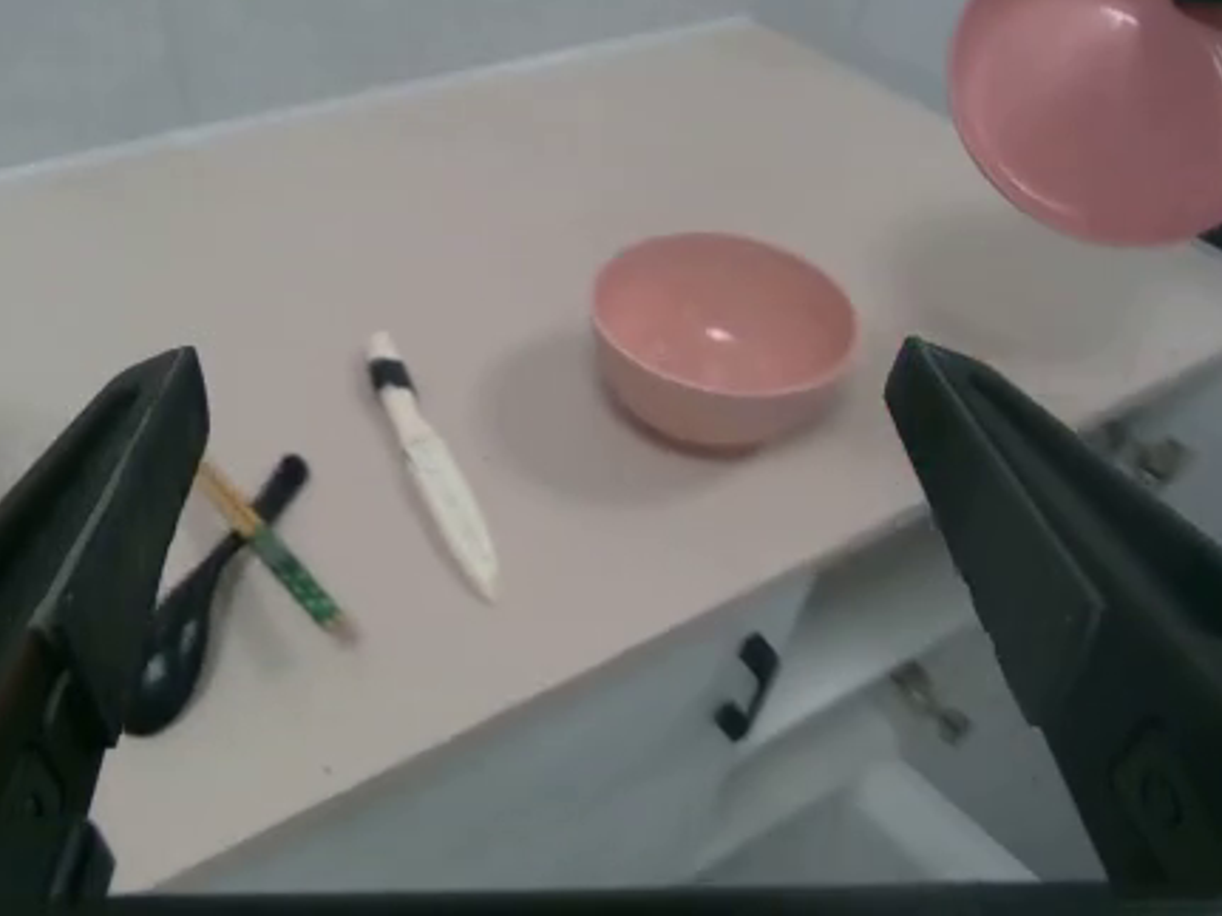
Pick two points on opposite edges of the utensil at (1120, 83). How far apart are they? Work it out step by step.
Physical span: about 13.4 cm
Opposite edges: (1010, 200), (1194, 7)
Span in pixels = sqrt((1194 - 1010)^2 + (200 - 7)^2) = 267 px
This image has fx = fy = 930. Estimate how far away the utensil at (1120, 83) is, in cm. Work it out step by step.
Distance = focal length * physical span / span in pixels = 930 * 13.4 / 267 = 46.7 cm
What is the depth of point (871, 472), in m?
0.52
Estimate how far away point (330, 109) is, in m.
0.82
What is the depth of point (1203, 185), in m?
0.46
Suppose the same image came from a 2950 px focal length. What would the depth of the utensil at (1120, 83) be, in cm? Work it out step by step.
Distance = focal length * physical span / span in pixels = 2950 * 13.4 / 267 = 148.1 cm
